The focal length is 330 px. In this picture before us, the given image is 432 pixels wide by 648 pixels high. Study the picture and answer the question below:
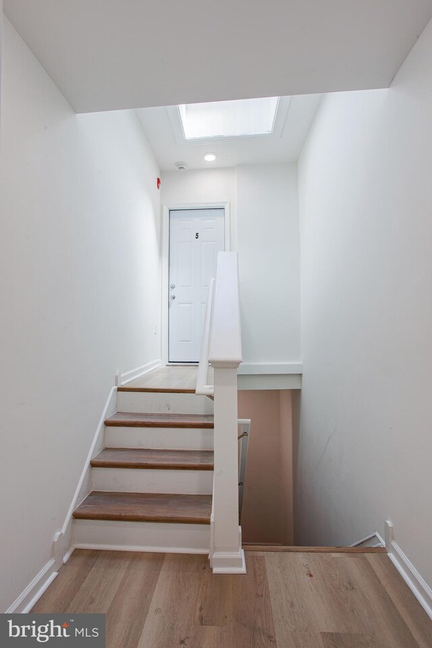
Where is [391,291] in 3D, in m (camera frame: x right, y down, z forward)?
(0.79, -0.15, 1.48)

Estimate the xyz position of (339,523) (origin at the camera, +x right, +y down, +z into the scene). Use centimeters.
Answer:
(79, 128, 211)

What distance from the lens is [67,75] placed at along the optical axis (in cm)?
144

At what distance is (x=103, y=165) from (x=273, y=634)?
251cm

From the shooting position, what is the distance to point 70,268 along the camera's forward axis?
5.48 ft

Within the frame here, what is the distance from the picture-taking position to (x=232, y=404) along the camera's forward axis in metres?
1.46

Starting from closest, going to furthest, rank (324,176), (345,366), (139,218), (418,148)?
(418,148) < (345,366) < (324,176) < (139,218)

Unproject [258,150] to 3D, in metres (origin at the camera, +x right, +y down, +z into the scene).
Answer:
(0.45, -1.81, 3.44)

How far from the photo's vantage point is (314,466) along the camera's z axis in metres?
2.75

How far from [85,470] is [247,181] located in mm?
3213

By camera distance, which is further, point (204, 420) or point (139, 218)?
point (139, 218)

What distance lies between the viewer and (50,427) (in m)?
1.47

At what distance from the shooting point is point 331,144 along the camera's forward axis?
237 centimetres

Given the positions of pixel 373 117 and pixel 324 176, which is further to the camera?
pixel 324 176

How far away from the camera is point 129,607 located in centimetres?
123

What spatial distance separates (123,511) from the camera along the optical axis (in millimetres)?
1658

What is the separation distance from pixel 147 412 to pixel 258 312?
1.71 meters

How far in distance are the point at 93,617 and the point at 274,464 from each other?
3.32 meters

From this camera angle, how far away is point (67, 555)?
1.55 meters

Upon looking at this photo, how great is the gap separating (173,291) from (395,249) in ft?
9.19

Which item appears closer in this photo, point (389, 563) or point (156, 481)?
point (389, 563)

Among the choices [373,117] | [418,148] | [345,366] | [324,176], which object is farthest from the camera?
[324,176]

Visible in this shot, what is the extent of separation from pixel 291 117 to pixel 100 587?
349 cm
